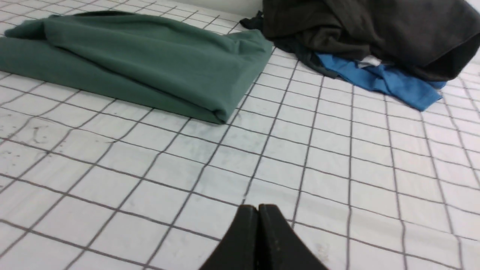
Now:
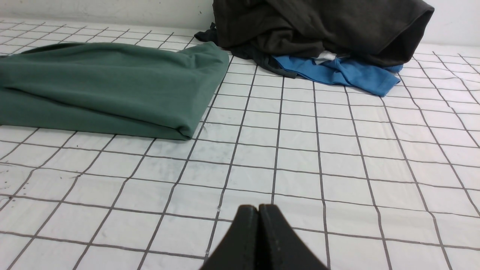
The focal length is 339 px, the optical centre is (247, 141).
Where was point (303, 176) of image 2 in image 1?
[332, 178]
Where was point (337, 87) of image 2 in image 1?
[376, 94]
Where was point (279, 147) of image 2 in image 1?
[311, 146]
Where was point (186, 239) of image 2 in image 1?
[210, 220]
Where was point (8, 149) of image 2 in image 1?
[50, 106]
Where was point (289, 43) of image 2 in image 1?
[335, 42]
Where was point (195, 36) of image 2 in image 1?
[241, 22]
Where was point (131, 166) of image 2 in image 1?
[165, 141]
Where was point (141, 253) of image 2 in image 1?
[166, 227]
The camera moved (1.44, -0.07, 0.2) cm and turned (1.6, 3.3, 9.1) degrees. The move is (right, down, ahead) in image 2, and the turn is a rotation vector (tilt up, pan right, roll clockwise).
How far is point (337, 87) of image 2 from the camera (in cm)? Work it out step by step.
In image 1: (376, 94)
Lens distortion: small
Corrected for the turn = (376, 94) rotated by (-1.6, -3.3, -9.1) degrees = (346, 87)
Disparity in x = 346 - 337 = 9 px, too small to triangulate
Depth: about 53.2 cm
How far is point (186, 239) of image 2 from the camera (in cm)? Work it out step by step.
In image 1: (210, 220)
Lens distortion: small
Corrected for the turn = (210, 220) rotated by (-1.6, -3.3, -9.1) degrees = (204, 237)
Disparity in x = 204 - 186 = 18 px
Pixels from centre = 204 - 247 = -43 px
Depth = (focal length * move right - pixels from centre * move ahead) / disparity = (339 * 1.44 - (-43) * 0.2) / 18 = (488.16 - (-8.6)) / 18 = 496.76 / 18 = 27.6 cm
